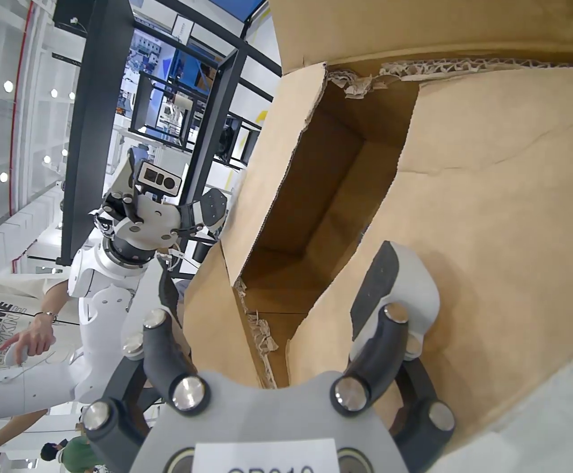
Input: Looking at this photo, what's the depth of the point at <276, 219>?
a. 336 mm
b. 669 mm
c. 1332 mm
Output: a. 336 mm
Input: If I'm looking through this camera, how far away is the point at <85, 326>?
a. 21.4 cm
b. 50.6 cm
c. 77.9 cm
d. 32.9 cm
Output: d. 32.9 cm
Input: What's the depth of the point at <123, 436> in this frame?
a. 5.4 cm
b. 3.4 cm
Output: a. 5.4 cm
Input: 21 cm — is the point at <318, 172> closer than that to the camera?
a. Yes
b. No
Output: b. No
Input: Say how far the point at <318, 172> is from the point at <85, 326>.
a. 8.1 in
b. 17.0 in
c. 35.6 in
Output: b. 17.0 in
